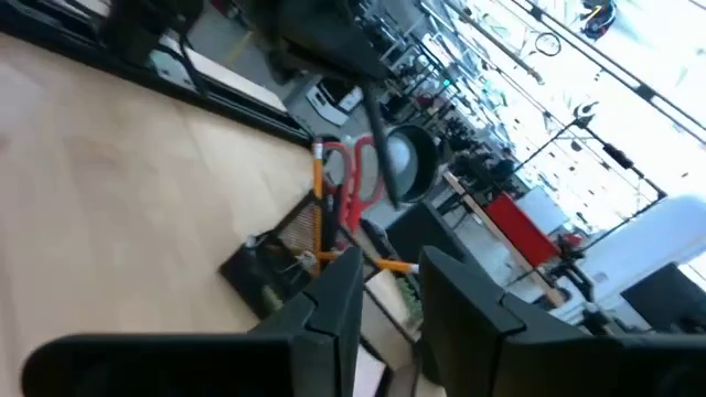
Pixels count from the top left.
the spot at (x=542, y=116) depth (from camera) ... 3.72 metres.
the spot at (x=340, y=115) / the spot at (x=542, y=116) distance ... 2.26 metres.
depth reading for the spot at (x=650, y=108) ... 3.17 metres.
lens-to-spot at (x=340, y=115) distance ... 4.39 metres.
the spot at (x=71, y=167) depth from viewpoint ... 0.28 metres.
